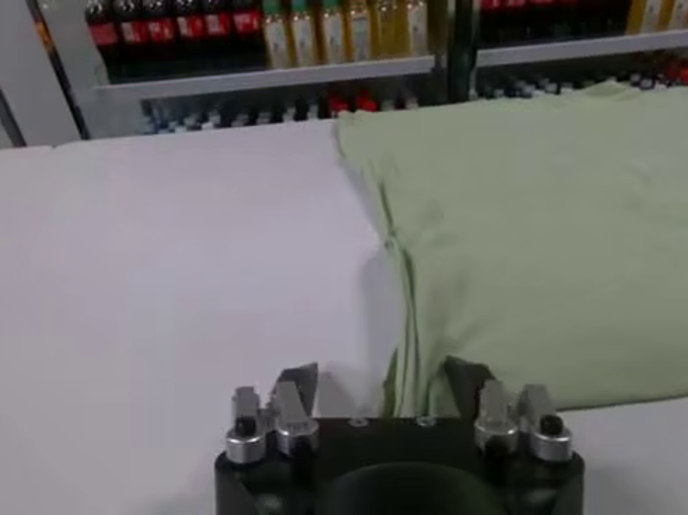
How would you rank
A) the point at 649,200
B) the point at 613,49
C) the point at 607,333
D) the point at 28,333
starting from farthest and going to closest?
the point at 613,49 → the point at 649,200 → the point at 28,333 → the point at 607,333

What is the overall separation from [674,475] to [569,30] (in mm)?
1341

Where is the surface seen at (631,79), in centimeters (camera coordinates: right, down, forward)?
(87.8, -54.5, 138.9)

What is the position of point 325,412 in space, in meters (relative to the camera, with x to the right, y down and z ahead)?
(-0.009, 0.078, 0.233)

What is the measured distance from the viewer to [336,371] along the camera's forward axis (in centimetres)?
25.3

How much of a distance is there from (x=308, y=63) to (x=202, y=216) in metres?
0.942

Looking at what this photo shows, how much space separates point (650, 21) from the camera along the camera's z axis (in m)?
1.214

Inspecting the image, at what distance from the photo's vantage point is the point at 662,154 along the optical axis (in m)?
0.439

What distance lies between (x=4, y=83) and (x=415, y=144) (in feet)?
6.385

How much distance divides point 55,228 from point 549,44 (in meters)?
1.247

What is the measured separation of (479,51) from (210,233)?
107.4 cm

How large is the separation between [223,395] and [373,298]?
110 millimetres

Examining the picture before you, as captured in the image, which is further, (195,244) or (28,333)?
(195,244)

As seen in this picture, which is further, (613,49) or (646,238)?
(613,49)

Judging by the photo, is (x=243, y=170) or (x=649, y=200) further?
(x=243, y=170)

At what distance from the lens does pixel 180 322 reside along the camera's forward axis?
11.73 inches

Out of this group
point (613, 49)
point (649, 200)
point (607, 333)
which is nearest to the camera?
point (607, 333)

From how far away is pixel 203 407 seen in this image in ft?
0.787

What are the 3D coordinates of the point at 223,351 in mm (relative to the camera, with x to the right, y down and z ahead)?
(-71, 56, 272)

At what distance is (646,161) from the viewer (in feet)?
1.412

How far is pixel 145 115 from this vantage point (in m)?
1.506

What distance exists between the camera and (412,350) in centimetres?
25.7

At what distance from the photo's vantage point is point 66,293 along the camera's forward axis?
33.5 centimetres
